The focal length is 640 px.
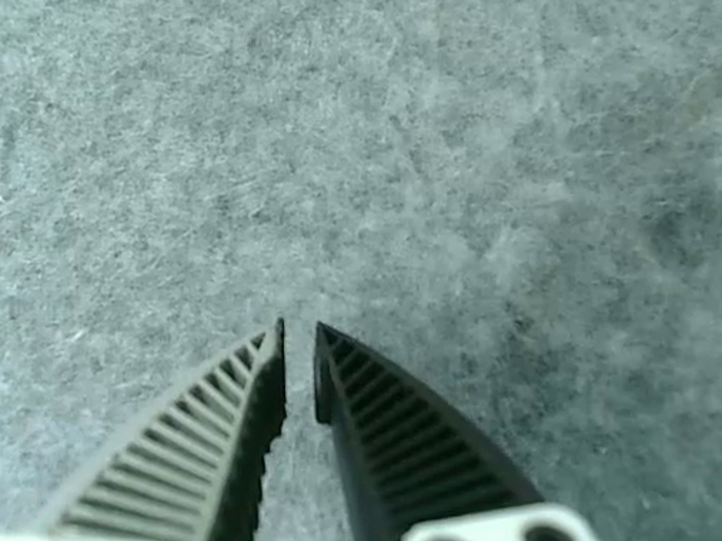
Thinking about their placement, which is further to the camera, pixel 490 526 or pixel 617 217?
pixel 617 217

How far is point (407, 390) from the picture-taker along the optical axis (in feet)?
0.371

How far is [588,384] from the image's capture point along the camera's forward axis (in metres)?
0.165

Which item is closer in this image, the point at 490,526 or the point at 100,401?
the point at 490,526

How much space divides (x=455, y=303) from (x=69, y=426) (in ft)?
0.360

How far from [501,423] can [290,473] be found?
55mm

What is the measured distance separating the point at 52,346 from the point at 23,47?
96 mm

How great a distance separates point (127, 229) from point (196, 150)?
0.099 feet

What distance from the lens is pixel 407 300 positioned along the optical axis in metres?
0.174

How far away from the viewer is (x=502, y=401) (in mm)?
166

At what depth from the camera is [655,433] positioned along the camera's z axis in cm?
16.1

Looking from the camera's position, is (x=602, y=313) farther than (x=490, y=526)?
Yes

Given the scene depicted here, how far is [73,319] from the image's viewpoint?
18.2 cm

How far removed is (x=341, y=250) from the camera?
17.8 cm

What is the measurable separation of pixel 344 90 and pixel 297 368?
82 millimetres

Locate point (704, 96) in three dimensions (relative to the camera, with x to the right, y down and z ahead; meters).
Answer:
(0.095, -0.048, 0.178)

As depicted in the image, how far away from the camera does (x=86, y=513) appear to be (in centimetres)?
8.7

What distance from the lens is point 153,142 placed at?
191 millimetres

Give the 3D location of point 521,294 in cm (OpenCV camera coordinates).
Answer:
(4.3, 0.6, 17.1)

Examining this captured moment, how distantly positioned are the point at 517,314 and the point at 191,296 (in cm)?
8.9

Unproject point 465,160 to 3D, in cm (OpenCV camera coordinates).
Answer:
(2.9, -3.1, 18.0)
